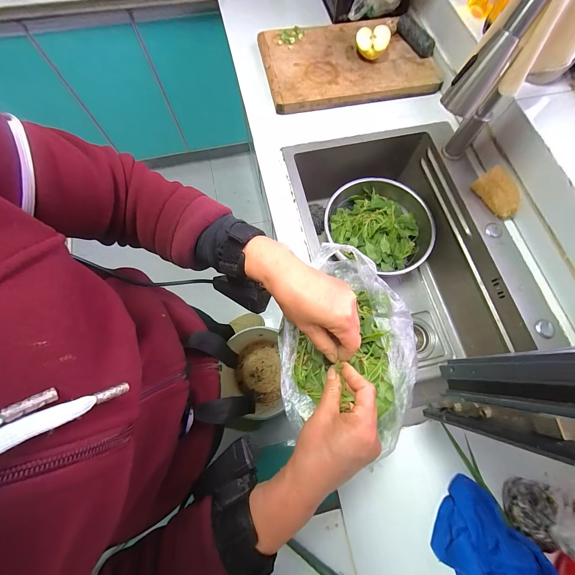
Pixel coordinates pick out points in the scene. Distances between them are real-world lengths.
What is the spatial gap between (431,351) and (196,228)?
699 millimetres

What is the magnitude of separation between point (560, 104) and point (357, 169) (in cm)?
45.5

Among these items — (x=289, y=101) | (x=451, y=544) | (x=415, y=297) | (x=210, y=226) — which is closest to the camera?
(x=210, y=226)

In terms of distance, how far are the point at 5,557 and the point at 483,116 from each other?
843 mm

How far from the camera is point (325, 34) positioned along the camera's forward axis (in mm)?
733

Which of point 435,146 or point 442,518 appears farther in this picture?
point 435,146

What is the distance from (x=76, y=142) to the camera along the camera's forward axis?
9.11 inches

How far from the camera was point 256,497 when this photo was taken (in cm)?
23.6

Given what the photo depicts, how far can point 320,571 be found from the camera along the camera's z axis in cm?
39.1

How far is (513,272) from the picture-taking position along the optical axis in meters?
0.56

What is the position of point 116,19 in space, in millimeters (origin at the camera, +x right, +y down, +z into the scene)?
(-560, -882, 845)

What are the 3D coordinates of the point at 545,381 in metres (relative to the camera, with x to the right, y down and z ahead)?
(0.202, 0.073, 0.202)

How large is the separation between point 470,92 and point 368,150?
1.042ft

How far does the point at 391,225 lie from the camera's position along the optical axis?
2.192ft

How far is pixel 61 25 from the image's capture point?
84.0cm

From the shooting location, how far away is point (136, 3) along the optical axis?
0.81 metres

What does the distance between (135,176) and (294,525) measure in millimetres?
355

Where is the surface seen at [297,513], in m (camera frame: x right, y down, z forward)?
(0.009, 0.192, 0.222)

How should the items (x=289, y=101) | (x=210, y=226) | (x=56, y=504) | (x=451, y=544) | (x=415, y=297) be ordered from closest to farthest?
(x=56, y=504)
(x=210, y=226)
(x=451, y=544)
(x=289, y=101)
(x=415, y=297)

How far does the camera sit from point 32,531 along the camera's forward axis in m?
0.11

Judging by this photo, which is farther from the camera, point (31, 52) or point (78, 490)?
point (31, 52)

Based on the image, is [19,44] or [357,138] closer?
[357,138]

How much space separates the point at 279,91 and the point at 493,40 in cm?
47.1
